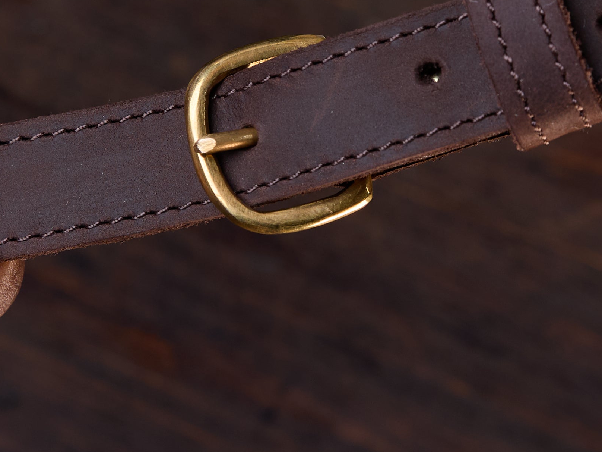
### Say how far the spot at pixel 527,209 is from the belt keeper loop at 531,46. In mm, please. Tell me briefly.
About 149mm apart.

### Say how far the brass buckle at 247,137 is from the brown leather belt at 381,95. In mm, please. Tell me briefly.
About 25mm apart.

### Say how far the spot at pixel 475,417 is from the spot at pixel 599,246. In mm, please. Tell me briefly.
About 51mm apart.

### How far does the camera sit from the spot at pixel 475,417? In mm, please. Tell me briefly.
The camera is 500mm from the spot at pixel 475,417.

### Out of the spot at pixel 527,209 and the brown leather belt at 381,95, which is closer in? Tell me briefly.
The brown leather belt at 381,95 is closest.

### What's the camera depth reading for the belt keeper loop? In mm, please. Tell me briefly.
I'd estimate 375mm.

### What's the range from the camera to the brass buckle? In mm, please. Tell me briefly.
Roughly 385mm.

